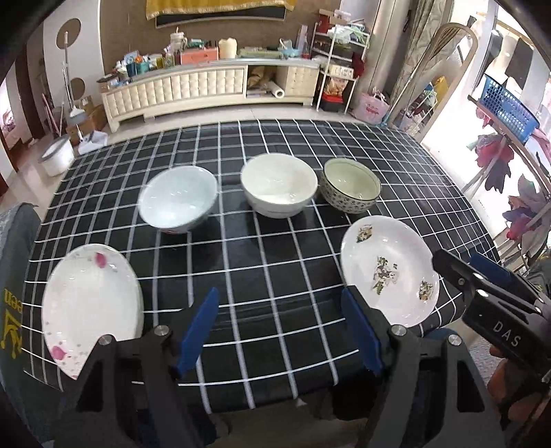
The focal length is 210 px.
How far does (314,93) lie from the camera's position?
153.2 cm

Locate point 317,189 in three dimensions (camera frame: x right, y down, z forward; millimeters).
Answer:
(71, -76, 376)

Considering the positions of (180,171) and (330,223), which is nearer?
(180,171)

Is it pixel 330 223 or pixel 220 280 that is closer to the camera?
pixel 220 280

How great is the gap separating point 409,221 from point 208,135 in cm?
48.0

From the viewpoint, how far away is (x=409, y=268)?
0.959ft

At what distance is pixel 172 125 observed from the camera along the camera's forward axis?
1.240m

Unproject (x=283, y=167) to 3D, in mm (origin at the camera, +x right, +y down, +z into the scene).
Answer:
(7, -104, 334)

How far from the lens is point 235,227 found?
307 mm

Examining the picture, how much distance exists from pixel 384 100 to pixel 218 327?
2.047 meters

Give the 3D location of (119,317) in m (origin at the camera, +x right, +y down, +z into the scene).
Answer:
(-0.191, 0.103, 0.184)

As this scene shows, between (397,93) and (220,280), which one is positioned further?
(397,93)

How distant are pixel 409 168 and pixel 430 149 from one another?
1.626 m

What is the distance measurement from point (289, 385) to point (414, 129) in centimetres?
277.8

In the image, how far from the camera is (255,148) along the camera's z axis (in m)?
0.429

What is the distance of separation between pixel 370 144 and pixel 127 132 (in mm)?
1658

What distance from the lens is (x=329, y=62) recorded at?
48.75 inches

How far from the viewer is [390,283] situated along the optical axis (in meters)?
0.277

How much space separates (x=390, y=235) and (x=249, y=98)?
5.207ft

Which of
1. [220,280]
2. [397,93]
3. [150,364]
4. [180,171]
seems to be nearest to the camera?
[150,364]

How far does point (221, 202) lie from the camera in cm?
33.1

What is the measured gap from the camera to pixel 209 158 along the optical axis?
1.287 ft

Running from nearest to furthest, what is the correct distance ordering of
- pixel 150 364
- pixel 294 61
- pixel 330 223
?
pixel 150 364 < pixel 330 223 < pixel 294 61
